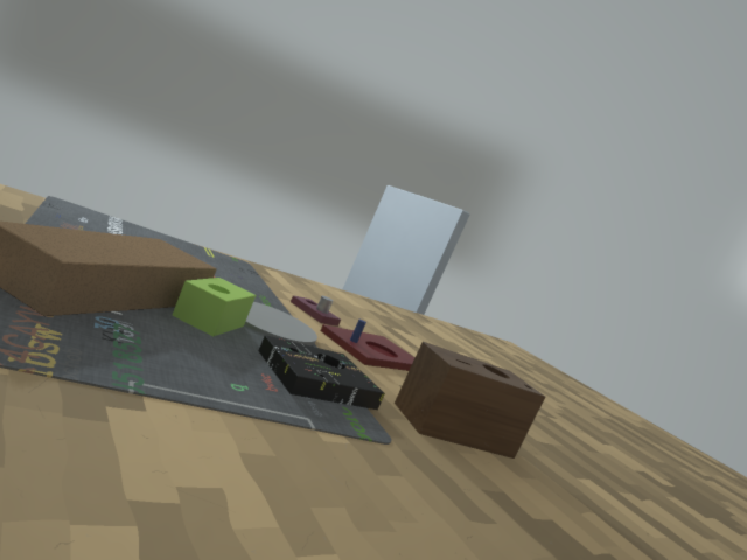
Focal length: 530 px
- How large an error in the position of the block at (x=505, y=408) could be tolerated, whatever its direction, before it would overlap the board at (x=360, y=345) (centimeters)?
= 8.1
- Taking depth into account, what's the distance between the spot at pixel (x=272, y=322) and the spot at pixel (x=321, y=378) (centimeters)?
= 14.6
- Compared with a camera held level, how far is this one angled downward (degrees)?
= 7
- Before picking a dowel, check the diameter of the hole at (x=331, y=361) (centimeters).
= 2.6
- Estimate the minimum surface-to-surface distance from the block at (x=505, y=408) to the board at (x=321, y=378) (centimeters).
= 3.0
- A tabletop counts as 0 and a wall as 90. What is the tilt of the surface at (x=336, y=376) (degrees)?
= 0
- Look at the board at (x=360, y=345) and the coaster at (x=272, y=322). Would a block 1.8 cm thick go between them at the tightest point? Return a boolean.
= True
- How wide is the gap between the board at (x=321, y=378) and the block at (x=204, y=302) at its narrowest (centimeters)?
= 3.4
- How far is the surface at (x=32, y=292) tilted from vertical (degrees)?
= 0
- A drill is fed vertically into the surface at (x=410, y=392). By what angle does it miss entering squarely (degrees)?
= 90
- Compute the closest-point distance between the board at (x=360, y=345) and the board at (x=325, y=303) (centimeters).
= 2.8
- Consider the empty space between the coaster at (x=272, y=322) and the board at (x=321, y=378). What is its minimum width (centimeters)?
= 3.8
